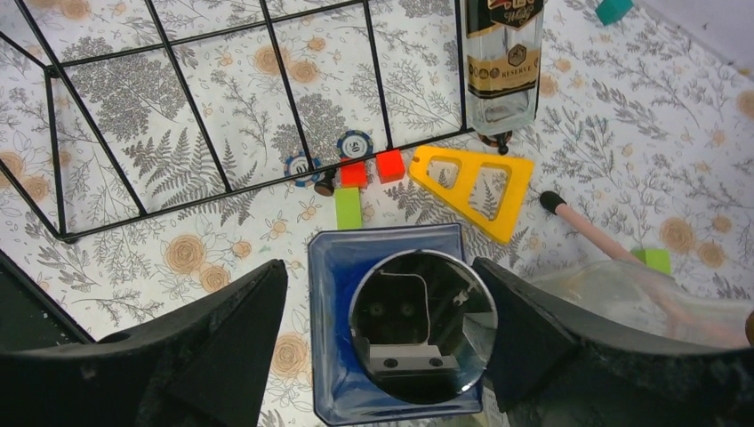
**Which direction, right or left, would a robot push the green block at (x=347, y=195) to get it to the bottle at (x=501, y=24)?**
right

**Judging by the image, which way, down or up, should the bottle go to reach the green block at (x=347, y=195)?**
down

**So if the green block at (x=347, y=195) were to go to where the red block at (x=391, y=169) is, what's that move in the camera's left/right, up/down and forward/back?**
46 millimeters to the right; 26 millimeters up; 4 millimeters back

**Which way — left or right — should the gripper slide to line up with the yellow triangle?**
right

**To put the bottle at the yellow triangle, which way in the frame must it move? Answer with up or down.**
down

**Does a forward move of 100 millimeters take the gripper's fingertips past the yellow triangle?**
no

